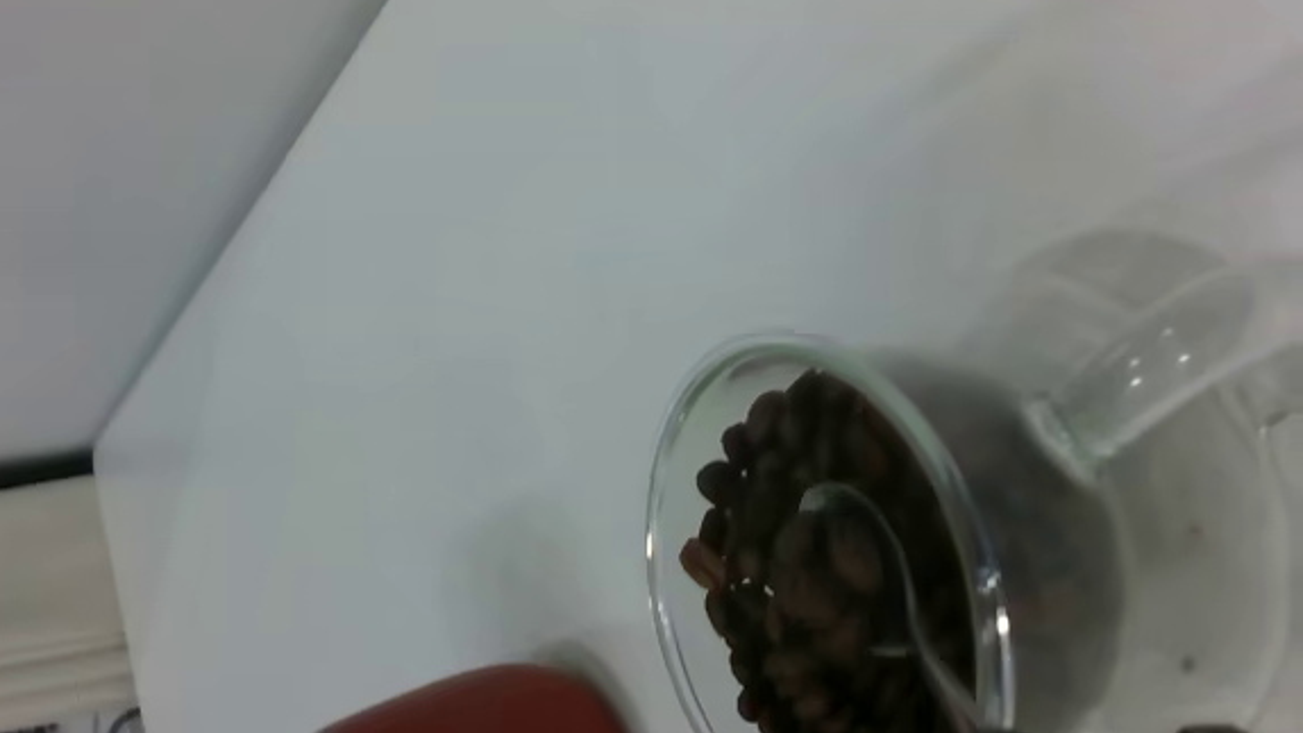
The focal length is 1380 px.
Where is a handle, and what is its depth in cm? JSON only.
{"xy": [1236, 316], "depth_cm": 23.6}
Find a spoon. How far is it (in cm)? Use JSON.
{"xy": [902, 636], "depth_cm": 22.2}
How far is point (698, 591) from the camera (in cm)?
25.5
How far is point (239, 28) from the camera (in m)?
0.49
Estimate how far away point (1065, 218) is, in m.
0.26
